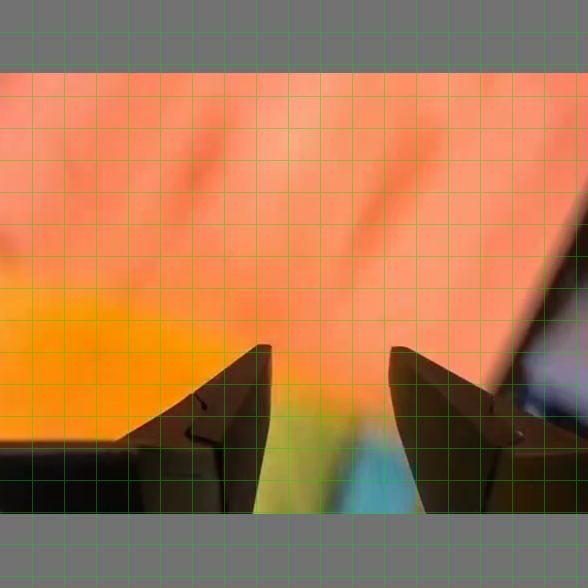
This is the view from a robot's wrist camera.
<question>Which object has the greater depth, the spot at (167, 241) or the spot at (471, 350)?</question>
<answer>spot at (471, 350)</answer>
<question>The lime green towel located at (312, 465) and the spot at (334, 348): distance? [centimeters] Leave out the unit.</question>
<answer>7.1</answer>
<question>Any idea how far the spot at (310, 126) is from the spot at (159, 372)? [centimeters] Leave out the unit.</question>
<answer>15.2</answer>
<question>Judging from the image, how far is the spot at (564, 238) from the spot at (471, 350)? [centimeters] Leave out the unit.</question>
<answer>9.6</answer>
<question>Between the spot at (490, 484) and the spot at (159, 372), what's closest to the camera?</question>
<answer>spot at (490, 484)</answer>
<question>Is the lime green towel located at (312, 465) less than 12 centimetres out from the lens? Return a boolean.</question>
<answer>false</answer>
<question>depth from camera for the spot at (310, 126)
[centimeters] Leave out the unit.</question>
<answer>21.1</answer>
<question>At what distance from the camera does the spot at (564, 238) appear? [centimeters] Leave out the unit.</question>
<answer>25.1</answer>
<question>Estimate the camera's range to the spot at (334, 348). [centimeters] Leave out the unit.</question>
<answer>22.8</answer>
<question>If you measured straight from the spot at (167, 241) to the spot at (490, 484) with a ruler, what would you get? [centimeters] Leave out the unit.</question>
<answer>18.0</answer>
